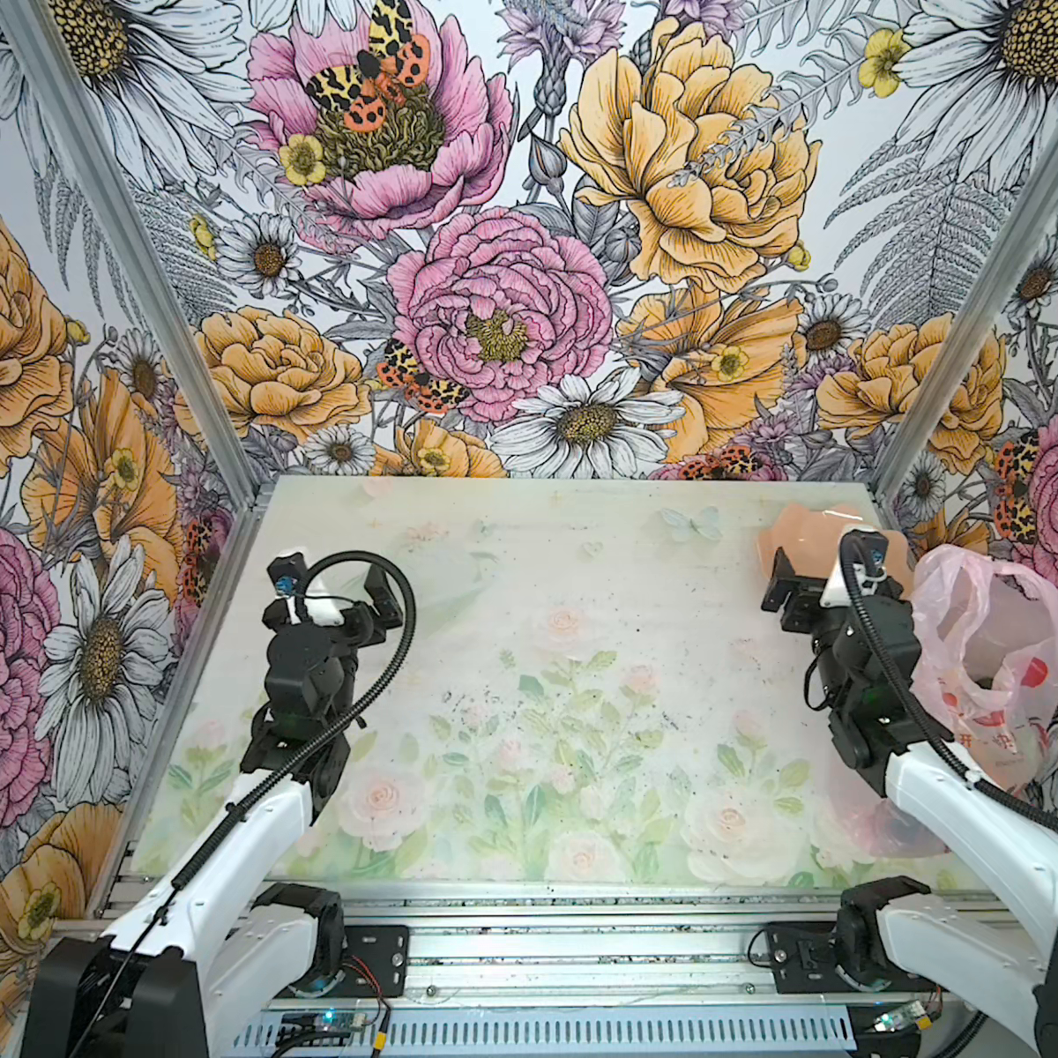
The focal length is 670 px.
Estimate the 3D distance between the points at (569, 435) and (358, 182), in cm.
51.2
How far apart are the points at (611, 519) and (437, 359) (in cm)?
40.7
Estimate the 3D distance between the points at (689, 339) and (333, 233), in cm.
54.3
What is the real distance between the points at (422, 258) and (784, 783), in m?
0.878
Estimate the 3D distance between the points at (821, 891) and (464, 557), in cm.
70.4
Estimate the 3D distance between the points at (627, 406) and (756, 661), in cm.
47.1
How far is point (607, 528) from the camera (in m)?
1.197
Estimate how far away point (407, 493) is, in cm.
124.7
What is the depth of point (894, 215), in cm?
91.0
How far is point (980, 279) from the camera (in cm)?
96.8
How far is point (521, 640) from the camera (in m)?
1.032
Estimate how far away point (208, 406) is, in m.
1.105
